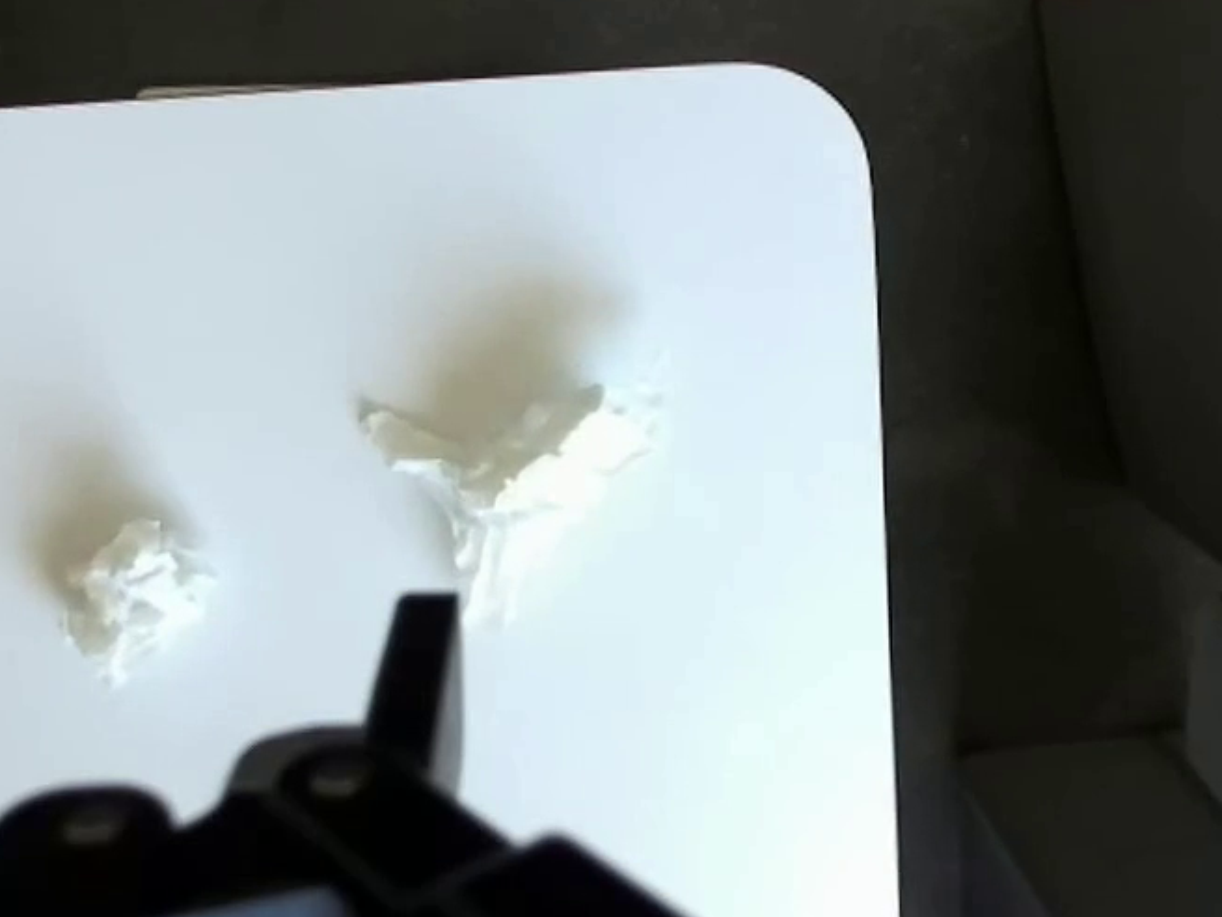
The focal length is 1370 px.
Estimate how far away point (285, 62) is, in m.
1.01
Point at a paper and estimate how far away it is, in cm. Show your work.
Location: (136, 595)
Edges: (79, 648), (184, 550)
Span in pixels = √((184 − 79)² + (648 − 550)²) = 144 px
Actual span ≈ 4.7 cm
Distance = focal length × actual span / span in pixels = 1370 × 4.7 / 144 = 44.7 cm
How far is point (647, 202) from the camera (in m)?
0.42
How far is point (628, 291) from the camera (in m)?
0.42
